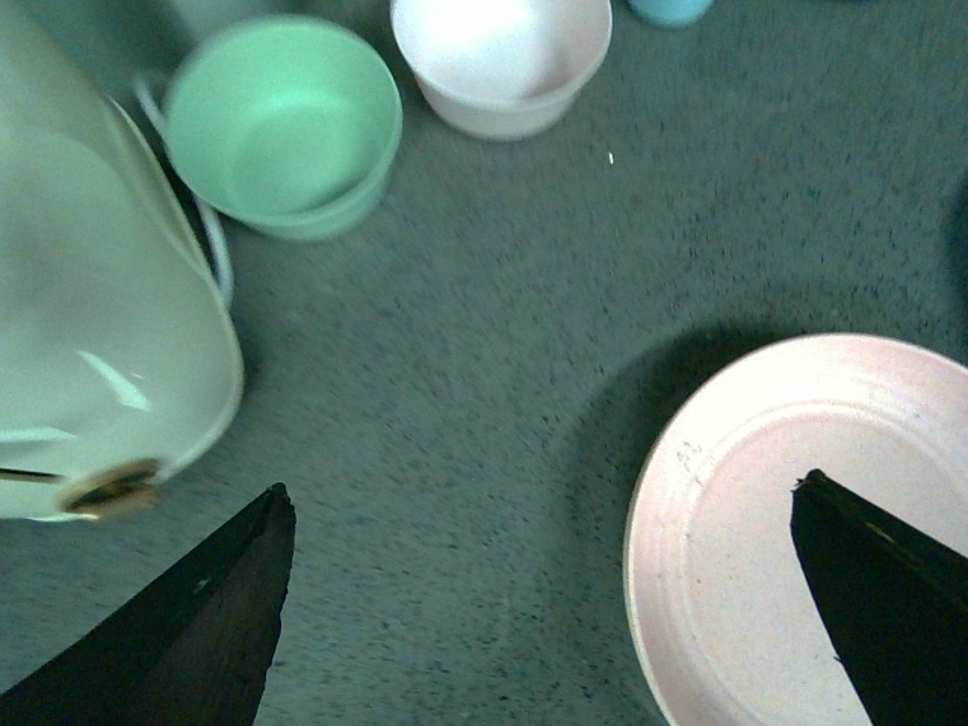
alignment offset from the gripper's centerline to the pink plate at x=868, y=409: 0.191 metres right / 0.102 metres down.
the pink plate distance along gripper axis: 0.181 metres.
